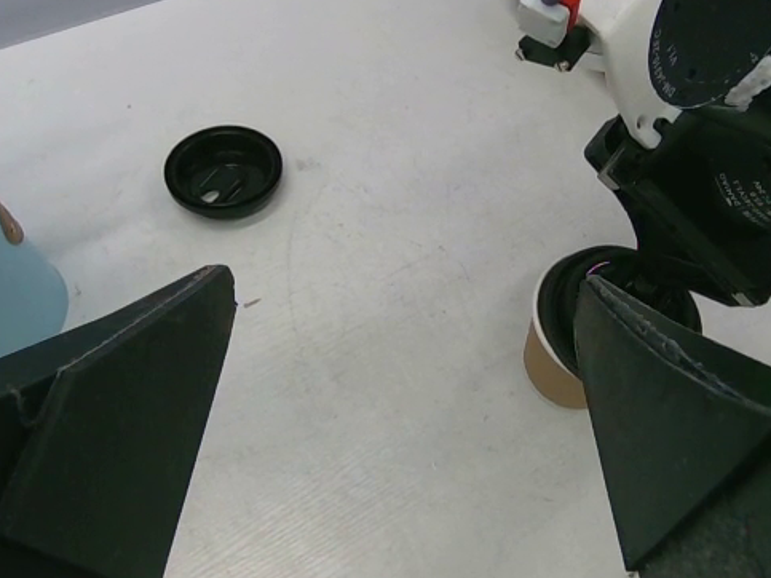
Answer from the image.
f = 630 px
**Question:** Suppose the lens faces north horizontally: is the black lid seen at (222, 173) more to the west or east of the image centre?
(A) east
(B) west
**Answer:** (B)

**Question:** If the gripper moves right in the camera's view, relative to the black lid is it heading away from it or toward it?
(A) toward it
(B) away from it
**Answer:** (B)

